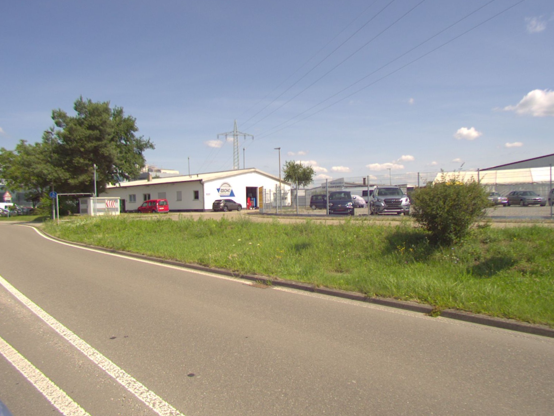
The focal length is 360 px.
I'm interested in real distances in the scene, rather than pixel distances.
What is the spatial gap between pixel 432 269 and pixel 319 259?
2.26 metres

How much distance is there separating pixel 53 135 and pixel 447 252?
38.3 metres

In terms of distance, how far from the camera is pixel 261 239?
32.0ft

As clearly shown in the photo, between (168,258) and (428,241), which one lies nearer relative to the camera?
(428,241)

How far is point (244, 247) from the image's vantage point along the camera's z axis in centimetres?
940

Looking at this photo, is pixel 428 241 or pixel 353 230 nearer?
pixel 428 241

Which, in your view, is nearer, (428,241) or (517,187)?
(428,241)

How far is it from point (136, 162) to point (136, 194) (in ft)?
49.7

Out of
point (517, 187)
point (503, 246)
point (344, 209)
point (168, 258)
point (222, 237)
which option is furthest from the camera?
point (517, 187)

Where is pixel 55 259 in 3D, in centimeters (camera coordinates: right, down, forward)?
(-648, 147, 1046)

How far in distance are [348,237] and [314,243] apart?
820 millimetres

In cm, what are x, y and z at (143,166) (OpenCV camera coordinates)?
(-1580, -478, 4258)

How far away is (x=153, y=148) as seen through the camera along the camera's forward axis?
4606 centimetres

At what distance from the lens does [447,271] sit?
648 centimetres

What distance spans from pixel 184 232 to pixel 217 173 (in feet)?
156

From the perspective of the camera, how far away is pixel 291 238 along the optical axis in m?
9.17

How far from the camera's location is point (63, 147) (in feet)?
111

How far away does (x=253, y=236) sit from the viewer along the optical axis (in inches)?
397

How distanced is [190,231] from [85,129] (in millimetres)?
26062

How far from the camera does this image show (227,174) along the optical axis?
50549 mm

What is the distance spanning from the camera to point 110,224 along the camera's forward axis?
16.5 m

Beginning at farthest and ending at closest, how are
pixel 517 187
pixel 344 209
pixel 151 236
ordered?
pixel 517 187 → pixel 344 209 → pixel 151 236

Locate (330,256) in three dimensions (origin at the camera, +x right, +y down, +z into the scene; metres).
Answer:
(1.19, 1.05, 8.13)
